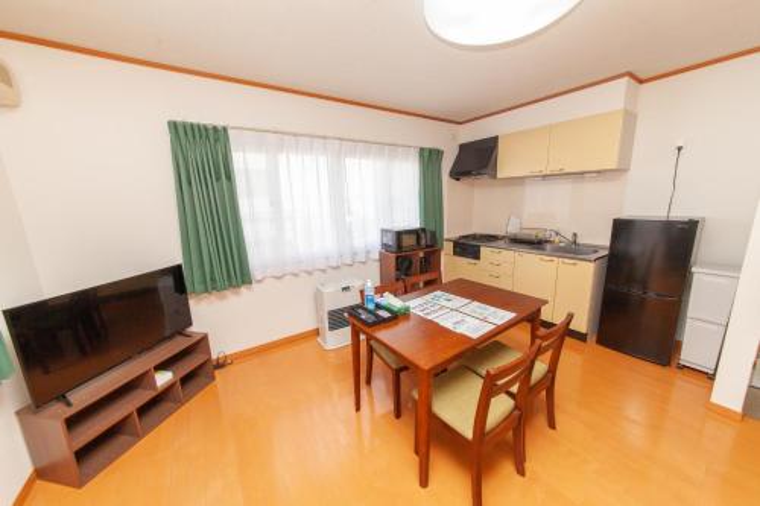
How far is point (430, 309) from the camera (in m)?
1.893
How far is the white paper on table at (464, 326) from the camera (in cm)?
166.3
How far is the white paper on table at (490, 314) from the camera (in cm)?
180.0
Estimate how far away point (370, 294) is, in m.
1.931
